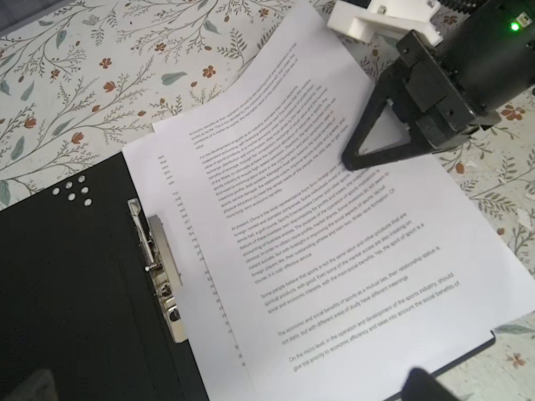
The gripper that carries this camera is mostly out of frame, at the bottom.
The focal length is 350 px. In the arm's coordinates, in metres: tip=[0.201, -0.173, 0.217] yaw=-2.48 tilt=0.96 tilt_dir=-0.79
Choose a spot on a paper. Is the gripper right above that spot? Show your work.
Paper: at (364, 270)
Spot straight below the gripper: (267, 390)
Gap right in the picture ~ 0.087 m
Gap up in the picture ~ 0.082 m
Picture right, in the arm's axes = (cos(yaw), sin(yaw)) = (cos(-2.48), sin(-2.48)) = (-0.789, -0.614)
Picture up, in the arm's axes = (-sin(yaw), cos(yaw)) = (0.614, -0.789)
Move = gap right * picture right + gap up * picture up = 0.087 * (-0.789, -0.614) + 0.082 * (0.614, -0.789) = (-0.018, -0.118) m
Target = tip + move = (0.201, -0.173) + (-0.018, -0.118) = (0.183, -0.291) m
Distance to move = sqrt((-0.018)**2 + (-0.118)**2) = 0.119 m
Lined up (within 0.02 m)? 0.119 >= 0.02, so no
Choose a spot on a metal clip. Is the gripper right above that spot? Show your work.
Metal clip: at (159, 261)
Spot straight below the gripper: (267, 390)
Gap right in the picture ~ -0.092 m
Gap up in the picture ~ 0.098 m
Picture right, in the arm's axes = (cos(yaw), sin(yaw)) = (cos(-2.48), sin(-2.48)) = (-0.789, -0.614)
Picture up, in the arm's axes = (-sin(yaw), cos(yaw)) = (0.614, -0.789)
Move = gap right * picture right + gap up * picture up = -0.092 * (-0.789, -0.614) + 0.098 * (0.614, -0.789) = (0.133, -0.021) m
Target = tip + move = (0.201, -0.173) + (0.133, -0.021) = (0.334, -0.194) m
Distance to move = sqrt(0.133**2 + (-0.021)**2) = 0.135 m
Lined up (within 0.02 m)? 0.135 >= 0.02, so no
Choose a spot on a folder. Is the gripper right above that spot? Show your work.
Folder: at (51, 289)
Spot straight below the gripper: (267, 390)
Gap right in the picture ~ -0.203 m
Gap up in the picture ~ 0.082 m
Picture right, in the arm's axes = (cos(yaw), sin(yaw)) = (cos(-2.48), sin(-2.48)) = (-0.789, -0.614)
Picture up, in the arm's axes = (-sin(yaw), cos(yaw)) = (0.614, -0.789)
Move = gap right * picture right + gap up * picture up = -0.203 * (-0.789, -0.614) + 0.082 * (0.614, -0.789) = (0.211, 0.060) m
Target = tip + move = (0.201, -0.173) + (0.211, 0.060) = (0.412, -0.113) m
Distance to move = sqrt(0.211**2 + 0.060**2) = 0.219 m
Lined up (within 0.02 m)? 0.219 >= 0.02, so no
